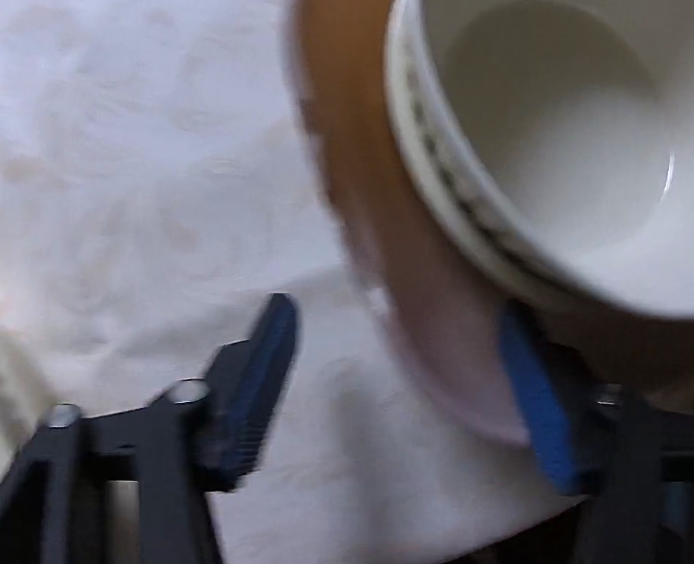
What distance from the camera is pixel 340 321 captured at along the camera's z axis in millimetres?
172

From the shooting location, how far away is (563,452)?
0.068 meters

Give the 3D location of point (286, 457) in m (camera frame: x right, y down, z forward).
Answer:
(-0.025, 0.072, 0.174)

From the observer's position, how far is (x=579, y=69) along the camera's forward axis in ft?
0.443

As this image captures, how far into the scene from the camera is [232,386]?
0.088 m

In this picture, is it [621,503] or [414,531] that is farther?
[414,531]

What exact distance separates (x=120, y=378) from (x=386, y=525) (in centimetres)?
12.4

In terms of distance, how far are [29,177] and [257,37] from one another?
12.3 cm

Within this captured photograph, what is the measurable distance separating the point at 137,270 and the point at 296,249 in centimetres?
6.6

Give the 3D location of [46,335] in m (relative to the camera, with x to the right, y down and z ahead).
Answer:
(-0.133, 0.030, 0.170)

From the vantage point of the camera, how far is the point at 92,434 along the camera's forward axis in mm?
80

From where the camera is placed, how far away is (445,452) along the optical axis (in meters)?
0.174

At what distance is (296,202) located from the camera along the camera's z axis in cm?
17.0

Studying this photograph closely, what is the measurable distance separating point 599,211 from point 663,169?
3.5 centimetres

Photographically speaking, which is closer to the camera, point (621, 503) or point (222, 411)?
point (621, 503)

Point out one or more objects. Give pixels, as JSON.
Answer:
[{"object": "stacked bowls", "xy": [607, 93]}, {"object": "brown tray", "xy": [355, 46]}]

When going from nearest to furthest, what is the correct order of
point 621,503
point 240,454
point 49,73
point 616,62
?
point 621,503 → point 240,454 → point 616,62 → point 49,73

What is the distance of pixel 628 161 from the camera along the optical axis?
0.138 metres
